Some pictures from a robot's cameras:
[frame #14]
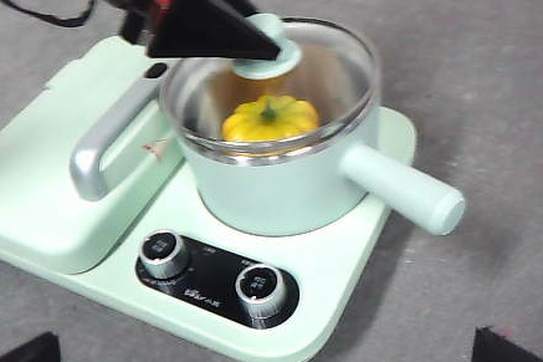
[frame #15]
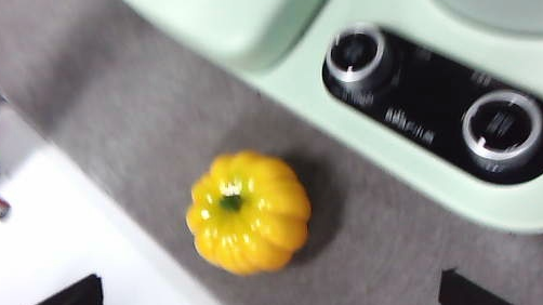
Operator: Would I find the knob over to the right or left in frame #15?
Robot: right
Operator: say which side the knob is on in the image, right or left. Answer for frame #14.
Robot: left
